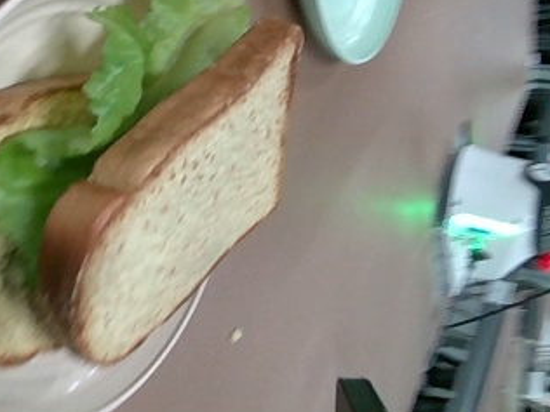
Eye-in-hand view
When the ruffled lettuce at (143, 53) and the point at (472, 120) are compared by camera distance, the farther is the point at (472, 120).
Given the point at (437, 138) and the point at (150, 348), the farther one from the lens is the point at (437, 138).
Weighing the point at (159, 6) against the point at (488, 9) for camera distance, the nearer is the point at (159, 6).
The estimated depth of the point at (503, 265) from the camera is 39 inches.
